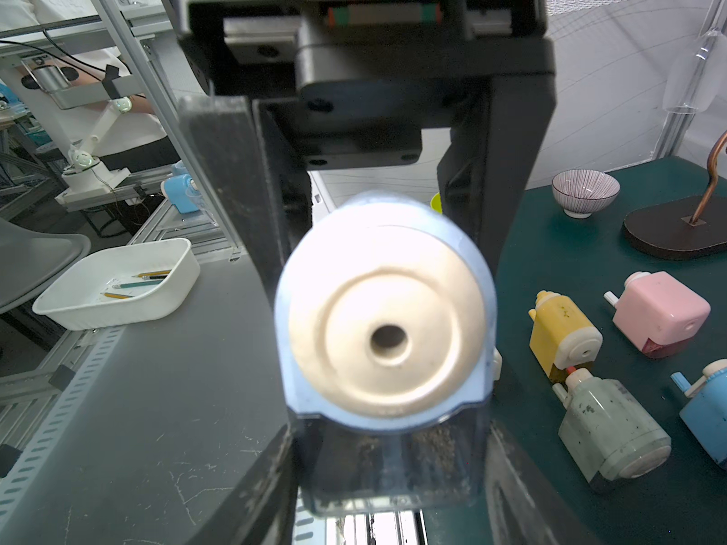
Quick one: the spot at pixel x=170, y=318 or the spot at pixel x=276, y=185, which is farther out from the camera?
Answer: the spot at pixel x=170, y=318
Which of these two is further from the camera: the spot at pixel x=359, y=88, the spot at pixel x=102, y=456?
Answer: the spot at pixel x=102, y=456
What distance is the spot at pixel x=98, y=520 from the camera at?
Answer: 370 millimetres
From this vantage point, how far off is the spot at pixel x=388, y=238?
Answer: 62 millimetres
